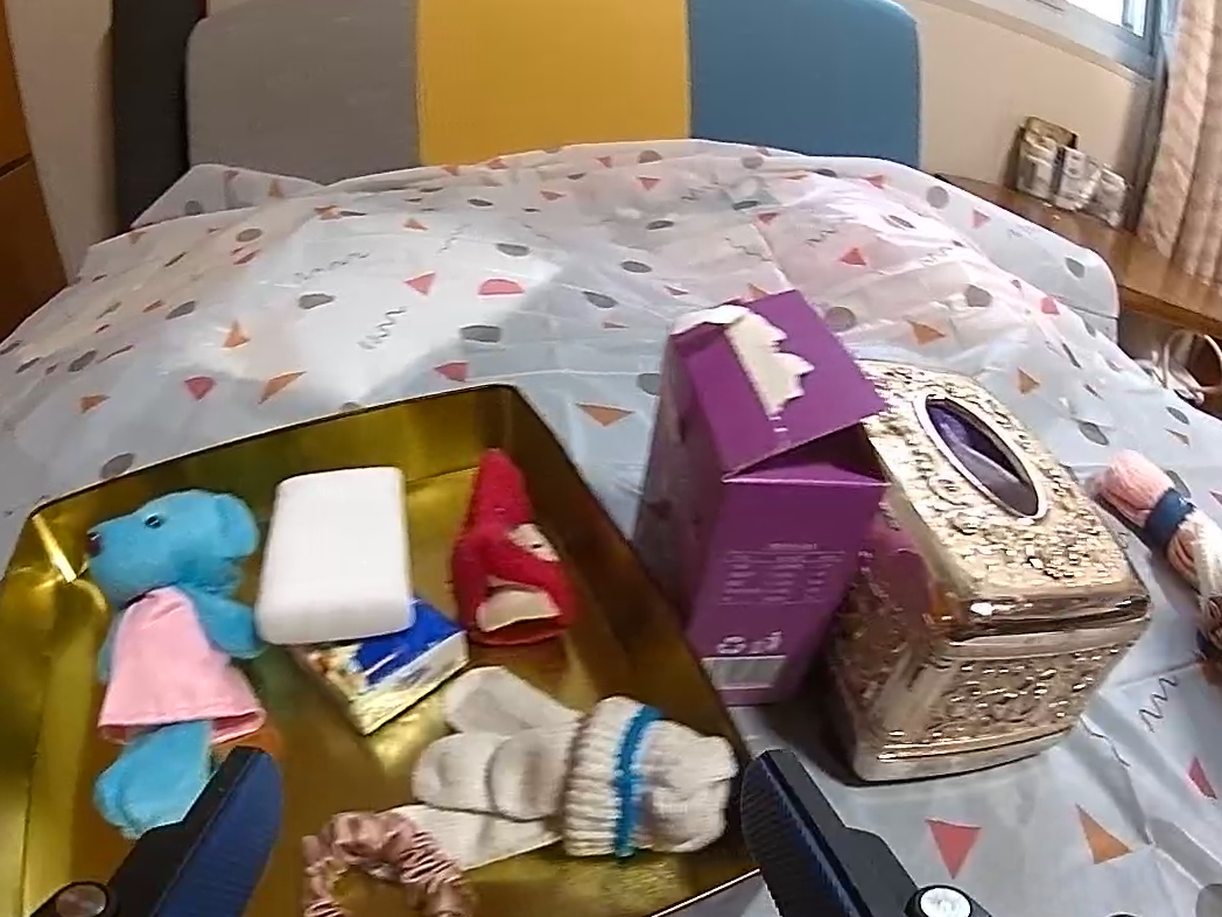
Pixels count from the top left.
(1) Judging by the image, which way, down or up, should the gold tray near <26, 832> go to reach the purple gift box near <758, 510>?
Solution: up
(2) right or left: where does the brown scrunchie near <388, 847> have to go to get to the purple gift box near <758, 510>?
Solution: right
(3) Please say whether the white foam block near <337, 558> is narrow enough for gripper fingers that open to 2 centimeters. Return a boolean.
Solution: False
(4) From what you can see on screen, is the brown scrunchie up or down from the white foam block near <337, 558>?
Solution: down
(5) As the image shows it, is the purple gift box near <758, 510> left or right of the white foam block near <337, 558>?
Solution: right
